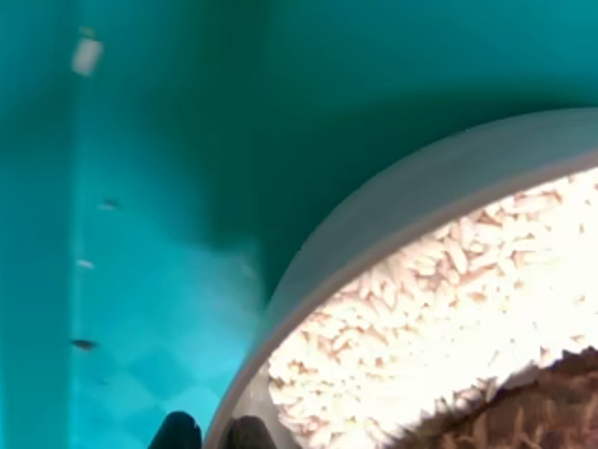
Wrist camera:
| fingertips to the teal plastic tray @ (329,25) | 6.9 cm. |
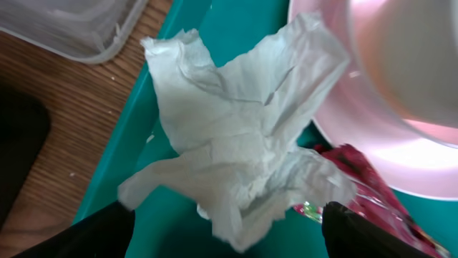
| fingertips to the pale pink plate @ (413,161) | 12.1 cm. |
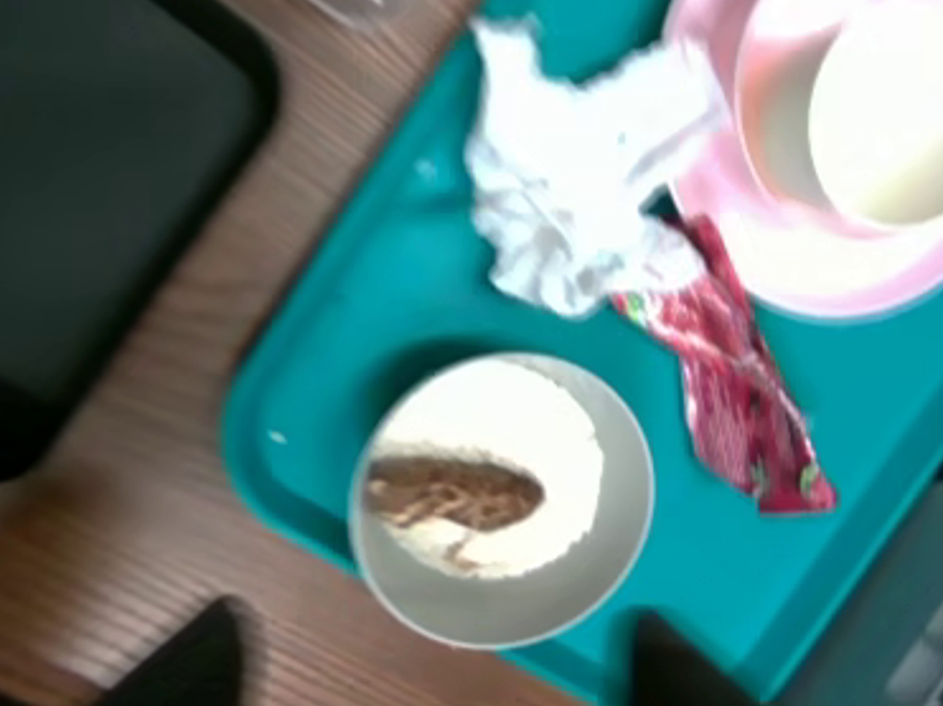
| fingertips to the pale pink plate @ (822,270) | 32.5 cm. |
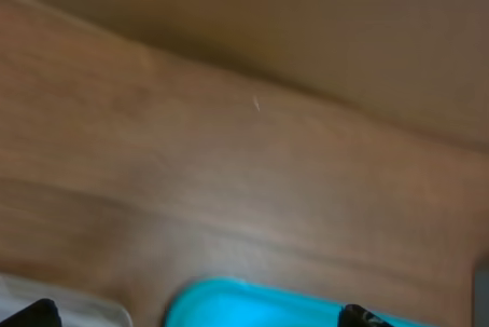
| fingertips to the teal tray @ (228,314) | 23.3 cm. |
